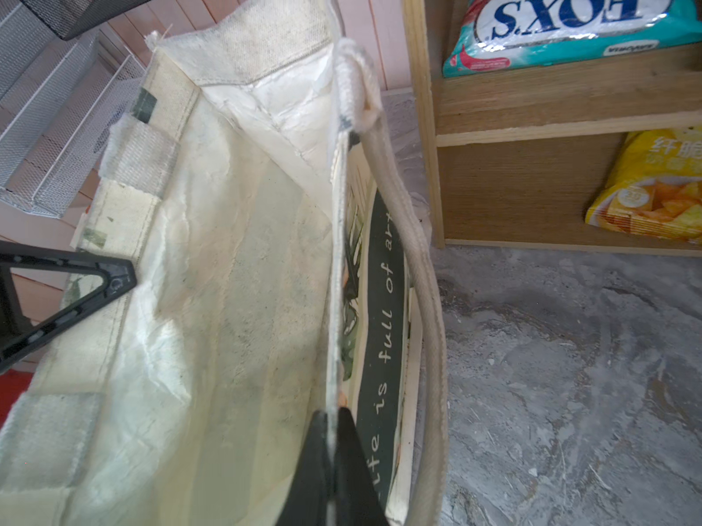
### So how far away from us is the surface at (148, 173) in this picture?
about 6.6 inches

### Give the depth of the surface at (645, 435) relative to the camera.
about 10.1 inches

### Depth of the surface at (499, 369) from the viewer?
about 11.9 inches

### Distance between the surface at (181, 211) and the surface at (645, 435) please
about 15.1 inches

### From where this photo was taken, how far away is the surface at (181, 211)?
about 7.0 inches

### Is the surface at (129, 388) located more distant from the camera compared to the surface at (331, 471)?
yep

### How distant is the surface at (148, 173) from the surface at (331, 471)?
about 7.2 inches

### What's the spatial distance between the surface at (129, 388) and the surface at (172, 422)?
about 1.2 inches

